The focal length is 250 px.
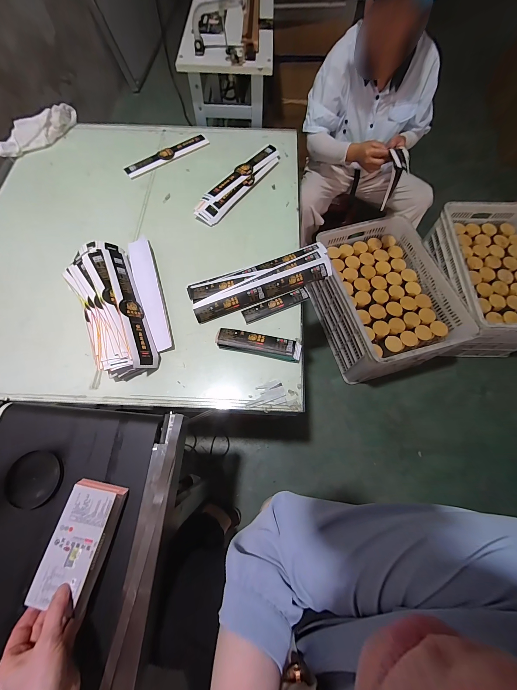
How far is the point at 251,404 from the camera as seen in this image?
1.928ft

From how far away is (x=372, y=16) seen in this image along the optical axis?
668 mm

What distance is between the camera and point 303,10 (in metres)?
1.160

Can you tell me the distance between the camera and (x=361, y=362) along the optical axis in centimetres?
100.8

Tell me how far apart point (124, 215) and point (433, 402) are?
1.442 meters

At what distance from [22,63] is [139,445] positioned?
1.831m

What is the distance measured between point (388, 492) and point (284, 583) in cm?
94.7

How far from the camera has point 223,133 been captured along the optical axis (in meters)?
0.907

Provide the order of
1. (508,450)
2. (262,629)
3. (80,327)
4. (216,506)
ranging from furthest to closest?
(508,450)
(216,506)
(80,327)
(262,629)

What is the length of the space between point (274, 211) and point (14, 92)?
4.552 ft

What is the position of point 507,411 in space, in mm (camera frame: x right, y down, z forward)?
(1119, 301, 1145)

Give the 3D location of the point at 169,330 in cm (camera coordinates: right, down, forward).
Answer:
(-22.1, -3.5, 63.0)

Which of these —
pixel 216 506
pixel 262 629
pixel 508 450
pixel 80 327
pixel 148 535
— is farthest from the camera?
pixel 508 450

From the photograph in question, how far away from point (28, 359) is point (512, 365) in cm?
182.7

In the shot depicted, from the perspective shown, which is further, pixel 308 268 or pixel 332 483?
pixel 332 483

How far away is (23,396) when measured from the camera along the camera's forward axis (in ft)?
1.890

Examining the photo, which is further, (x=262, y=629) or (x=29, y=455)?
(x=29, y=455)

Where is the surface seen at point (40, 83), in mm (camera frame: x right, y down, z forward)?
(-1067, -1278, 1249)

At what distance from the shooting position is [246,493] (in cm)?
102.7

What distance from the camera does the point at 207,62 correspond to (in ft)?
2.595

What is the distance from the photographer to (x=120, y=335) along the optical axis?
568mm

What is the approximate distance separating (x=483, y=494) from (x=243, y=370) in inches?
45.63

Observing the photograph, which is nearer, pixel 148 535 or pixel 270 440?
pixel 148 535
